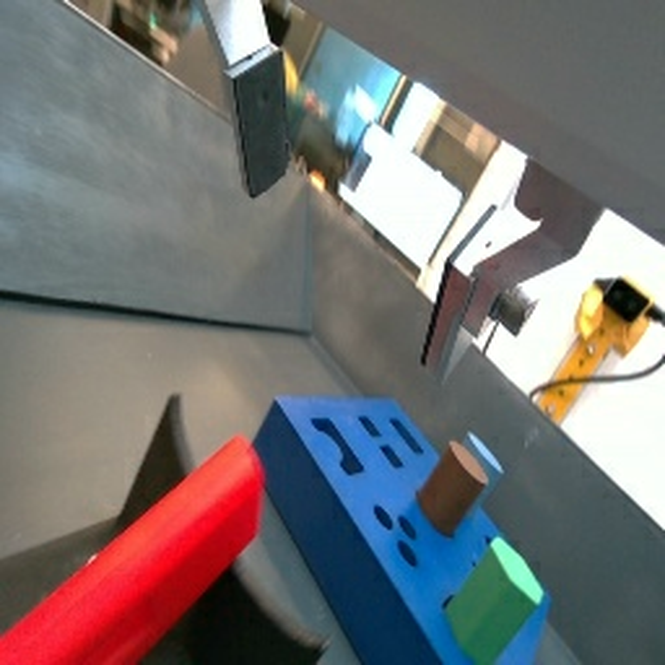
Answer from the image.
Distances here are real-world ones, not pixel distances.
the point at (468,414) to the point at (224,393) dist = 34 centimetres.
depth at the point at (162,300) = 41 centimetres.
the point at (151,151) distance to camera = 42 centimetres.
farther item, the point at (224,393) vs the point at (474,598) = The point at (224,393).
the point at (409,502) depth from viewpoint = 36 centimetres.
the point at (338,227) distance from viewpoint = 67 centimetres.
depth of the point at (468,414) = 56 centimetres.
